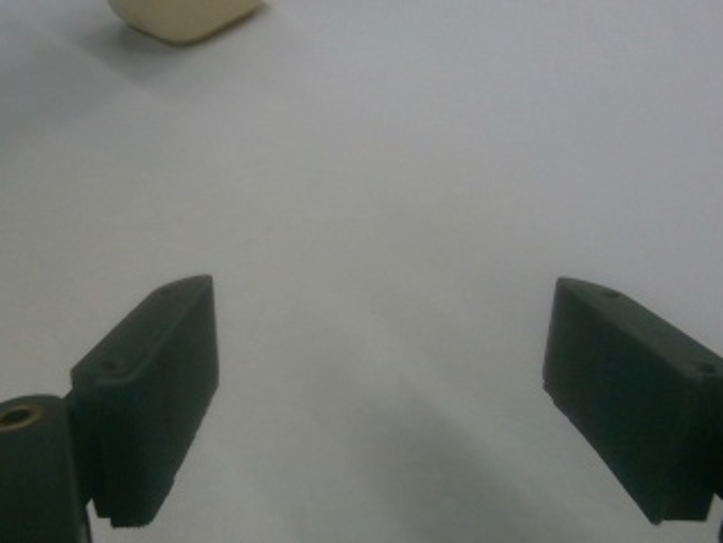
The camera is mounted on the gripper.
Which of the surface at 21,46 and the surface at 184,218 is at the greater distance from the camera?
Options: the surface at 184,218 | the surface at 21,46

the surface at 21,46

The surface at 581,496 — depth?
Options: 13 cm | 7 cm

13 cm

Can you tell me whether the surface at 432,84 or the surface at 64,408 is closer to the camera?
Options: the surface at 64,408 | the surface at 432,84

the surface at 64,408

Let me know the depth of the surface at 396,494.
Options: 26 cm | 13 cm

13 cm

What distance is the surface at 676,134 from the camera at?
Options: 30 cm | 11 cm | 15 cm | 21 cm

21 cm

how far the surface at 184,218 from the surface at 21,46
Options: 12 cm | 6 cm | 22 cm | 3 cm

22 cm

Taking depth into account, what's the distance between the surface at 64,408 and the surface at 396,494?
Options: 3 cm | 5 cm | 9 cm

9 cm

